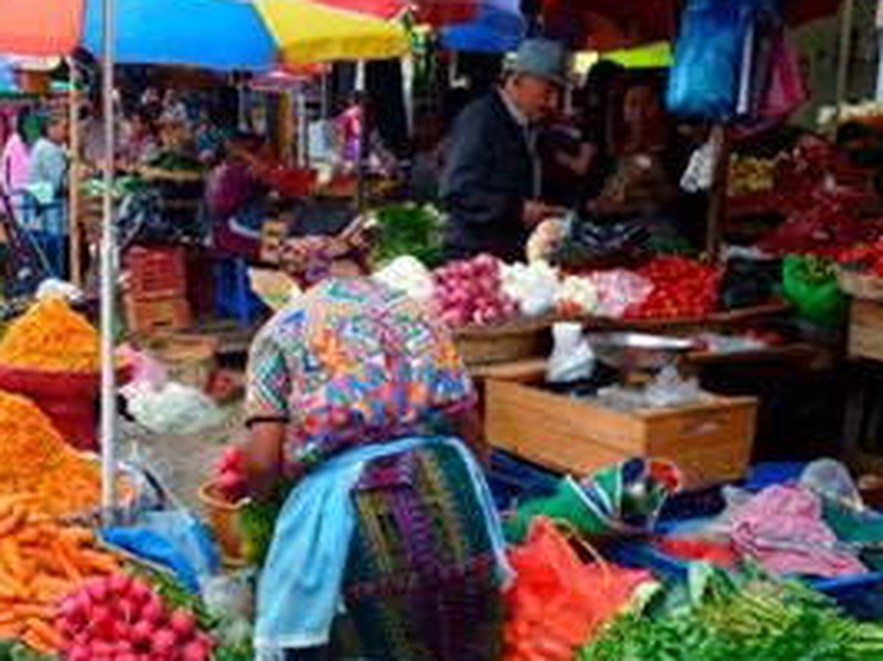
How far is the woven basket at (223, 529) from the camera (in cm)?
484.8
